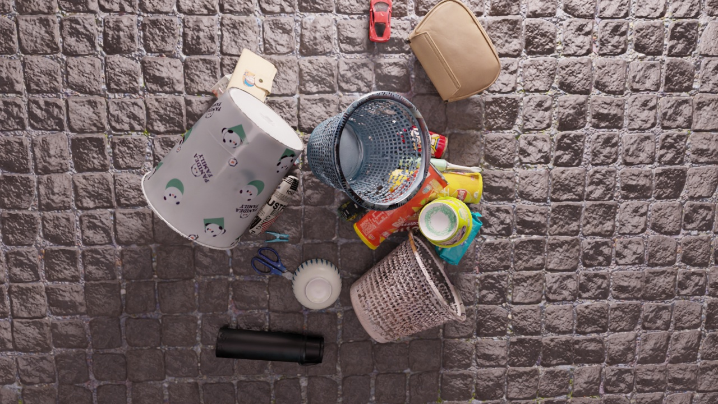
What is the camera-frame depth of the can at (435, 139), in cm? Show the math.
Edges: (410, 134), (446, 147)
Actual size across the view: about 8.6 cm
Size in the image = sqrt((446 - 410)^2 + (147 - 134)^2) = 38 px
Focal length: about 510 px
Distance from the camera = focal length * actual size / size in the image = 510 * 8.6 / 38 = 115.4 cm
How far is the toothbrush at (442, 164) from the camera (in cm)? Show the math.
Edges: (417, 159), (480, 172)
Actual size across the view: about 14.3 cm
Size in the image = sqrt((480 - 417)^2 + (172 - 159)^2) = 64 px
Distance from the camera = focal length * actual size / size in the image = 510 * 14.3 / 64 = 114.0 cm
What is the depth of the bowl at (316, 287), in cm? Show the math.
Edges: (316, 258), (316, 309)
Actual size across the view: about 11.6 cm
Size in the image = 309 - 258 = 51 px
Distance from the camera = focal length * actual size / size in the image = 510 * 11.6 / 51 = 116.0 cm
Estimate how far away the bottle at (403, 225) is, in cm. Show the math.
Edges: (362, 219), (419, 211)
Actual size across the view: about 13.2 cm
Size in the image = sqrt((419 - 362)^2 + (219 - 211)^2) = 58 px
Distance from the camera = focal length * actual size / size in the image = 510 * 13.2 / 58 = 116.1 cm
